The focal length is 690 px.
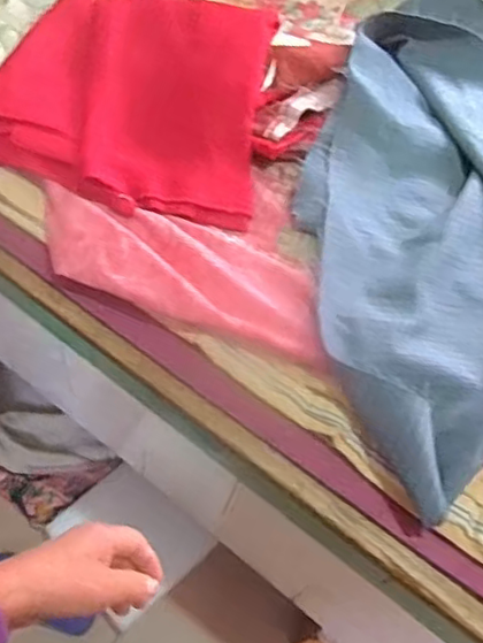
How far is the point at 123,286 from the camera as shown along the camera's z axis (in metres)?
0.78

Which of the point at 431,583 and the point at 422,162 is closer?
the point at 431,583

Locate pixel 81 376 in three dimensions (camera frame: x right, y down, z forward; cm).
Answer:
(-30.9, 10.2, 130.4)

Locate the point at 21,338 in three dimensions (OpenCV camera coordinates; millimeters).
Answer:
(-416, 30, 1268)

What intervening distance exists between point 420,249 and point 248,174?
0.756 feet

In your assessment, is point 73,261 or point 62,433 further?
point 62,433

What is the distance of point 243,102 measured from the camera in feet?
2.91

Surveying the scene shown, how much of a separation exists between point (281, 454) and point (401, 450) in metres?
0.13

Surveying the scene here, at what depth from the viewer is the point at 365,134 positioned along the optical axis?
3.161 feet

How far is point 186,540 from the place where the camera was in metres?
1.34

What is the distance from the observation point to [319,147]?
92.8cm

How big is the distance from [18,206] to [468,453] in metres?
0.58

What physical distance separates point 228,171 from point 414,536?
1.527ft

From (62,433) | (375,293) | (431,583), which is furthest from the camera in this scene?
(62,433)

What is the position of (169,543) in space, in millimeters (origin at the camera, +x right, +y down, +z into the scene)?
(-143, 415, 1341)

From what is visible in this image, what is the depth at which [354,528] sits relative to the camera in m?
0.75

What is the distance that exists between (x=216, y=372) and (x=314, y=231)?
0.21m

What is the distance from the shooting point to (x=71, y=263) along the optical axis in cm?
78.8

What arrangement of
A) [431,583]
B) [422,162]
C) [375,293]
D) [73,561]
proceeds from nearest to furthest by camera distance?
1. [73,561]
2. [431,583]
3. [375,293]
4. [422,162]

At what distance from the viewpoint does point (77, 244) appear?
2.586 feet

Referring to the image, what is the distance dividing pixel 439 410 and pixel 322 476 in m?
0.14

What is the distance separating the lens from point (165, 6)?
0.99 meters
